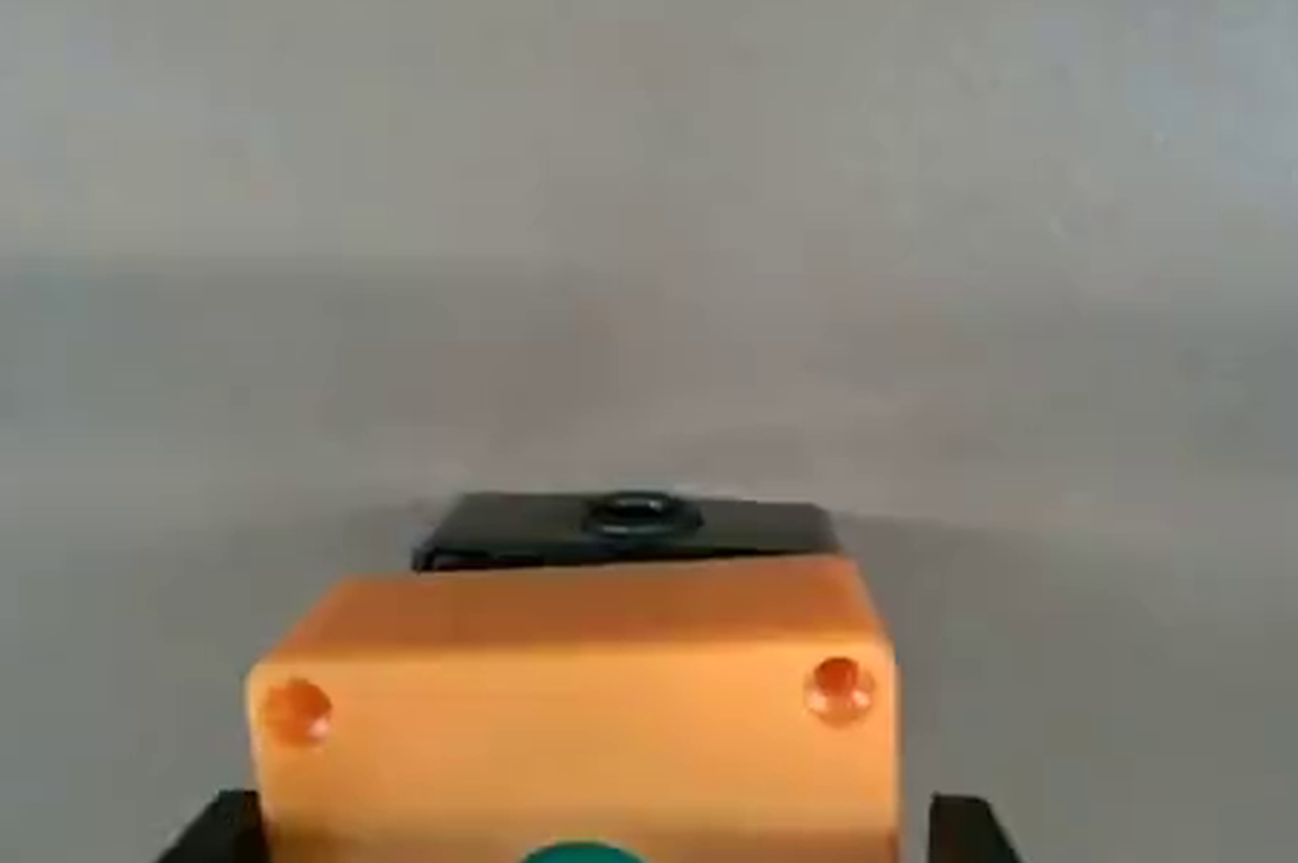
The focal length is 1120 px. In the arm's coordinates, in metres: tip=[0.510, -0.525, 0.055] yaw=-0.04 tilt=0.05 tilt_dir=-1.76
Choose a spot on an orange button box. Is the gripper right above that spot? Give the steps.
Orange button box: pixel (582, 852)
Going straight down, the gripper lands at: (610, 812)
Gap right in the image: about -0.001 m
Gap up in the image: about 0.008 m, after correcting for the viewing angle (in raw pixels, the point is below the landing spot)
Image right, in the arm's axes = (cos(yaw), sin(yaw)) = (cos(-0.04), sin(-0.04)) = (0.999, -0.040)
Image up, in the arm's axes = (-sin(yaw), cos(yaw)) = (0.040, 0.999)
Move = gap right * image right + gap up * image up = -0.001 * (0.999, -0.040) + 0.008 * (0.040, 0.999) = (-0.001, 0.008) m
New position = tip + move = (0.510, -0.525) + (-0.001, 0.008) = (0.509, -0.517) m
Length of the move = sqrt((-0.001)^2 + 0.008^2) = 0.008 m
Lined up (within 0.02 m)? 0.008 < 0.02, so yes
